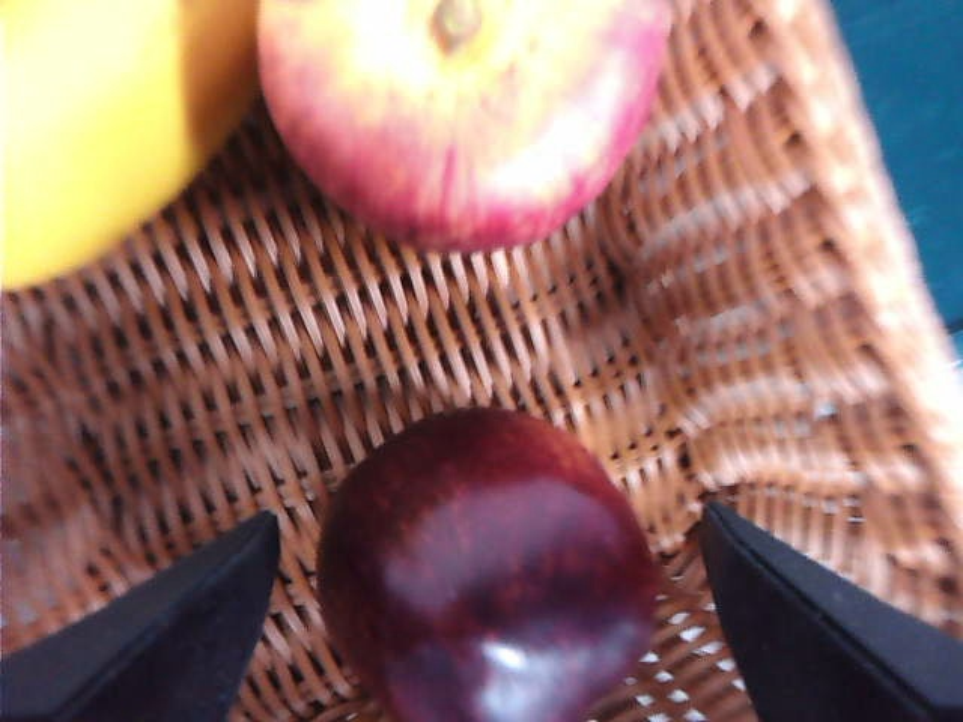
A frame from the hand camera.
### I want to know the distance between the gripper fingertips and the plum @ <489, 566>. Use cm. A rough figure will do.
2 cm.

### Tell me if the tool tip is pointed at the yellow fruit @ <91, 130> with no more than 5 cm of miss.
No.

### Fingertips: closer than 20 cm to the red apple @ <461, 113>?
Yes.

